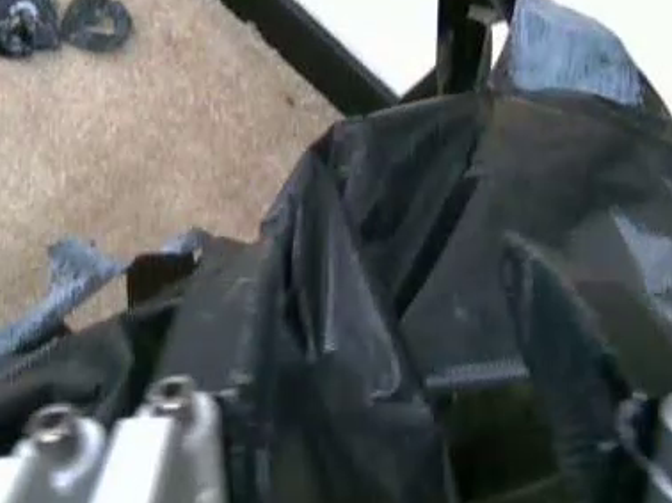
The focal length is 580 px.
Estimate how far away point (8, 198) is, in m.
0.44
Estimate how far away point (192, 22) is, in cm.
57.0
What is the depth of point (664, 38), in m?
0.38
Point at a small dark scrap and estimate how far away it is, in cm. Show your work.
Position in the image: (95, 23)
Edge pixels: (68, 6), (123, 41)
Size in the image = √((123 - 68)² + (41 - 6)²) = 65 px
Physical size ≈ 5.9 cm
Depth = focal length · physical size / size in the image = 580 · 5.9 / 65 = 52.6 cm
